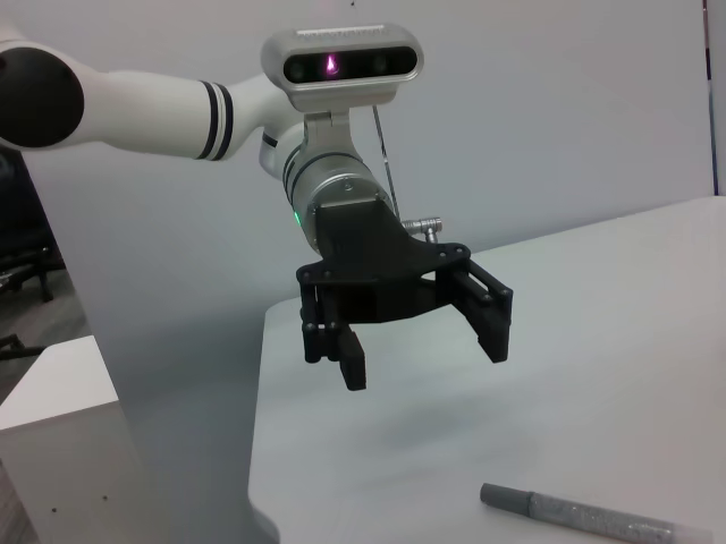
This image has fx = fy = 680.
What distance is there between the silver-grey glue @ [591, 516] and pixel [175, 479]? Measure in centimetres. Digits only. 70.6
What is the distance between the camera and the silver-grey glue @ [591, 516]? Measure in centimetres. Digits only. 38.8
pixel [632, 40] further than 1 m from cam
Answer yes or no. No.
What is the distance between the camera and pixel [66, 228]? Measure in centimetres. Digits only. 83.4
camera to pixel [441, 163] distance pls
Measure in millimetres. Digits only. 866
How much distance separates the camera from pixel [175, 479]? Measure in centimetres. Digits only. 95.6
